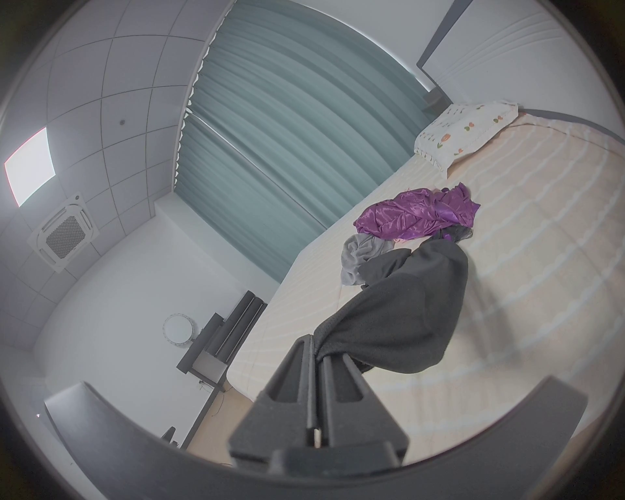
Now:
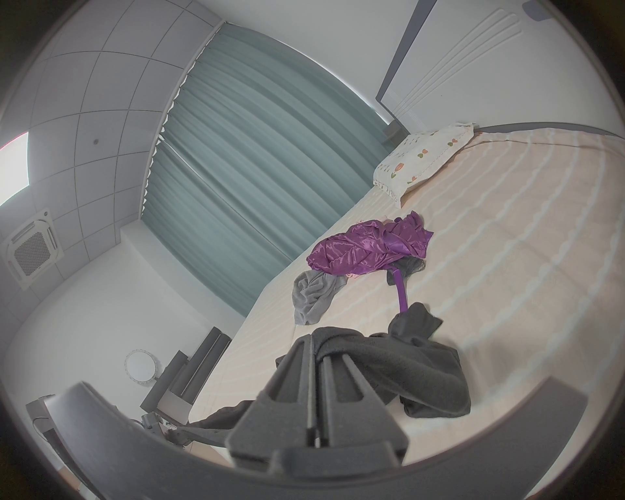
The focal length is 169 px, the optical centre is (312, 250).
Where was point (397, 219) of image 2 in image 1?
[445, 189]
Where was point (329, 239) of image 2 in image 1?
[378, 204]
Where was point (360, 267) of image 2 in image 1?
[409, 233]
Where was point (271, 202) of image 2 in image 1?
[307, 169]
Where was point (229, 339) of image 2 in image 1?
[263, 302]
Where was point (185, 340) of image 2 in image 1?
[220, 302]
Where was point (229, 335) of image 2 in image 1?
[263, 298]
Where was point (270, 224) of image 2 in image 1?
[305, 191]
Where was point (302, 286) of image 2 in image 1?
[352, 248]
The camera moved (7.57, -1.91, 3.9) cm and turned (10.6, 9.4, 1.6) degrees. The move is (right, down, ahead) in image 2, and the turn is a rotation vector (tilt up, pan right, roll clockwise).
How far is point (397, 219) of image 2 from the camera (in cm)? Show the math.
In image 1: (445, 189)
Lens distortion: too large to triangulate
Depth by eye ≈ 50.6 cm
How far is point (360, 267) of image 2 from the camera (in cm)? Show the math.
In image 1: (409, 233)
Lens distortion: too large to triangulate
Depth by eye ≈ 49.2 cm
